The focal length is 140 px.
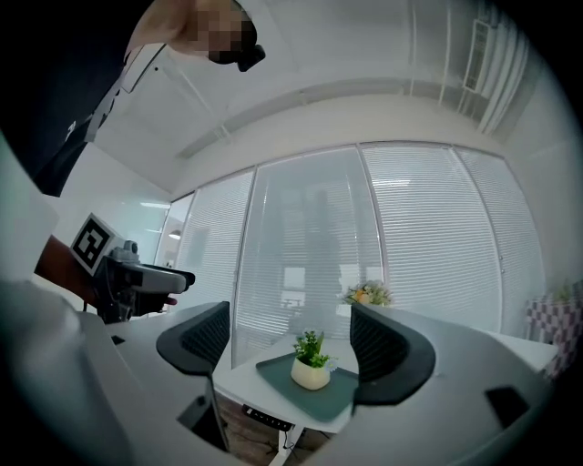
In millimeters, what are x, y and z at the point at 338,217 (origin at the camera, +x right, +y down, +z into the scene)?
(371, -138, 972)

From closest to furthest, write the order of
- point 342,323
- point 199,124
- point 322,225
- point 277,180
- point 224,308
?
point 224,308 → point 342,323 → point 322,225 → point 277,180 → point 199,124

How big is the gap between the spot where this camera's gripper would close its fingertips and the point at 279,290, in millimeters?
916

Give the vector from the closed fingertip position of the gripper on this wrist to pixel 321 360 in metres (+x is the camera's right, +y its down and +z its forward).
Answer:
(0.097, 0.287, 0.185)

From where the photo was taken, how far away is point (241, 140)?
6.167 ft

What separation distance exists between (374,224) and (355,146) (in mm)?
846

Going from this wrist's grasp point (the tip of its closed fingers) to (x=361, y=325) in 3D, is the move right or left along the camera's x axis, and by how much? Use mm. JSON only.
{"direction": "right", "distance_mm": 49}

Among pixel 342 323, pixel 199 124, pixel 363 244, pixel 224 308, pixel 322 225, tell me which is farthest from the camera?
pixel 199 124

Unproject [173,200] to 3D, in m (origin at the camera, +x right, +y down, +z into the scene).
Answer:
(-2.299, -0.723, 2.223)

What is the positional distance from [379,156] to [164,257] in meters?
3.116

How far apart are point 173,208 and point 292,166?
2385 millimetres

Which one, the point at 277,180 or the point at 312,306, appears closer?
the point at 312,306

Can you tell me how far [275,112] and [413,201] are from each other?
2.392 m

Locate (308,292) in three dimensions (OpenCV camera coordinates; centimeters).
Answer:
(13.6, 38.0, 88.1)

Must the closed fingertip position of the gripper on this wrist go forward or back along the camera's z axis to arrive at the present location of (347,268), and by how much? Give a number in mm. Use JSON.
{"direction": "forward", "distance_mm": 735}

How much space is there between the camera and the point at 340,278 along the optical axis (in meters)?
0.839

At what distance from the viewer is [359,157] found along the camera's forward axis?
3.499ft

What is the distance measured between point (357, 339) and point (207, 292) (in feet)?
4.847

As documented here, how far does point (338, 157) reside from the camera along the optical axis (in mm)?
1145

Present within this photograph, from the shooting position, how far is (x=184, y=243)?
1.565m

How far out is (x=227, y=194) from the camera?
5.004 ft

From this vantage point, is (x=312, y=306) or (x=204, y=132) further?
(x=204, y=132)

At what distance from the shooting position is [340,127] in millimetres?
1258

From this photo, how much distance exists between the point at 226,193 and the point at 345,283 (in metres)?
1.571

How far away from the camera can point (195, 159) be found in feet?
7.969

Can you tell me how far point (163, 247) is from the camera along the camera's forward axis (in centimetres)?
185.9

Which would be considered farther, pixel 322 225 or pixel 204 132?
pixel 204 132
